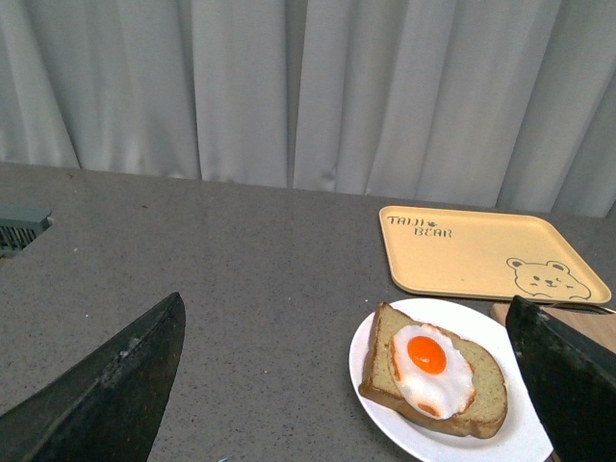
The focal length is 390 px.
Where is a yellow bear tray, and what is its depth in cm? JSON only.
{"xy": [444, 252], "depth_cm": 61.1}
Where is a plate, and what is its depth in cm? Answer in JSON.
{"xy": [465, 320], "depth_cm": 45.5}
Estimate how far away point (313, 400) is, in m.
0.38
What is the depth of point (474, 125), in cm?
65.7
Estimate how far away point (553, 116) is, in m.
0.65
